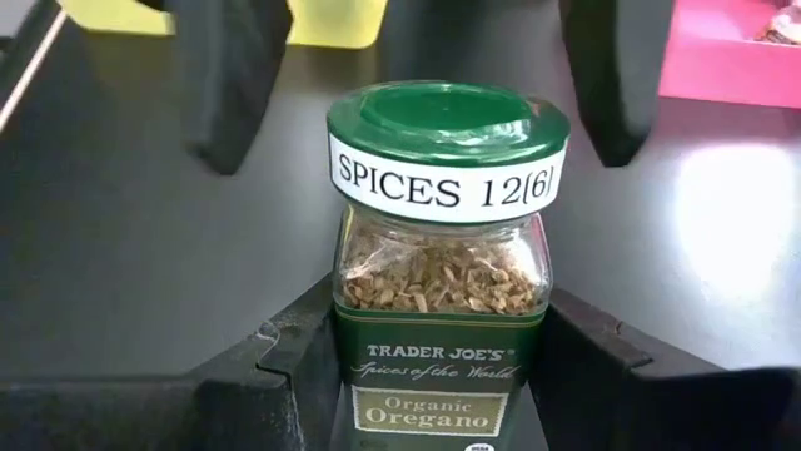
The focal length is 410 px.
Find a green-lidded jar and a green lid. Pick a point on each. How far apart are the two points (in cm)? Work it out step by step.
Green-lidded jar: at (446, 149), depth ≈ 5.9 cm
Green lid: at (423, 123), depth ≈ 6.5 cm
Offset across the image ≈ 0.6 cm
Depth offset = 6.5 - 5.9 = 0.6 cm
Distance = sqrt(offset across the image^2 + depth offset^2) = sqrt(0.6^2 + 0.6^2) = 0.8 cm
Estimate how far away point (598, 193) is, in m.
0.31
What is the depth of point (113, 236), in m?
0.24
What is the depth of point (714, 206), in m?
0.32
